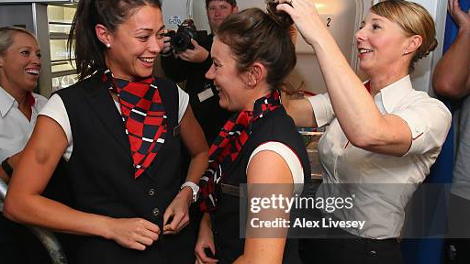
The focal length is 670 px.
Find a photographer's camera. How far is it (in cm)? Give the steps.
Position in the image: (185, 36)
Endpoints: (172, 44), (204, 30)
Size in pixels = √((204 − 172)² + (44 − 30)²) = 35 px
Real size ≈ 14.9 cm
Depth = focal length × real size / size in pixels = 670 × 14.9 / 35 = 285.2 cm
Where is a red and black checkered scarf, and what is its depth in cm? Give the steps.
Position in the image: (231, 147)
Endpoints: (199, 208), (274, 91)
Size in pixels = √((274 − 199)² + (208 − 91)²) = 139 px
Real size ≈ 39.6 cm
Depth = focal length × real size / size in pixels = 670 × 39.6 / 139 = 190.9 cm
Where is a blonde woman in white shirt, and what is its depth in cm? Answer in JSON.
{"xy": [2, 153], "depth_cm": 257.2}
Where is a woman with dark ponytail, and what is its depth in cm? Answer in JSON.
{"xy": [117, 165], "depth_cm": 183.9}
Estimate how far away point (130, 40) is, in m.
1.866
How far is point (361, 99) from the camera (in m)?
1.813
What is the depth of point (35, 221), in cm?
179.7
